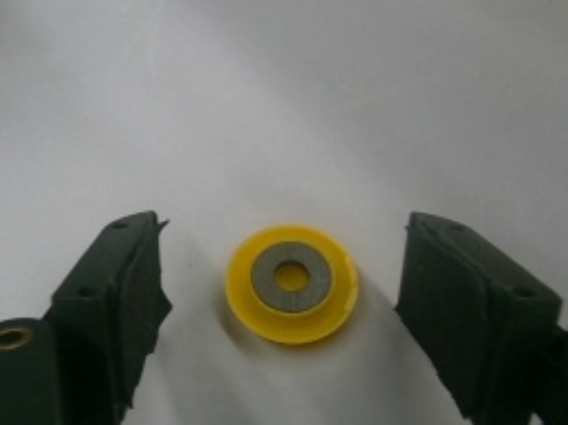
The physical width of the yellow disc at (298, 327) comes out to 29 mm.
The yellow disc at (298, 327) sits 103 mm from the camera.
